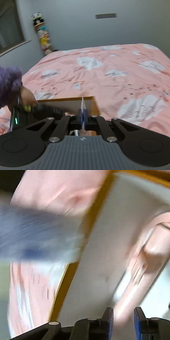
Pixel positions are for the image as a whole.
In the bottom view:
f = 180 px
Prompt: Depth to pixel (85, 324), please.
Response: Roughly 9.8 centimeters.

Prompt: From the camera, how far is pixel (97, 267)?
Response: I'd estimate 16.2 centimeters.

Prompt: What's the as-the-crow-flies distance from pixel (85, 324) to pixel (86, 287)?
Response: Around 7.2 centimeters.

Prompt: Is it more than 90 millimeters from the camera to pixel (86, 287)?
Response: Yes.

